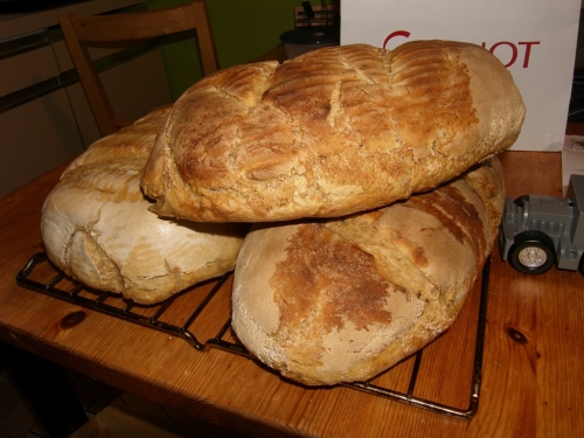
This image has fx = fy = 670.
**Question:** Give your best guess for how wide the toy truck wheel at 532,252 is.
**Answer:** 3.7 centimeters

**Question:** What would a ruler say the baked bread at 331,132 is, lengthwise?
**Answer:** 27.1 centimeters

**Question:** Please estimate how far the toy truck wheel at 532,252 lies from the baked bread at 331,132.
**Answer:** 24.1 centimeters

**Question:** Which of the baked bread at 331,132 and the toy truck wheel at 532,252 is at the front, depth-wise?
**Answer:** The baked bread

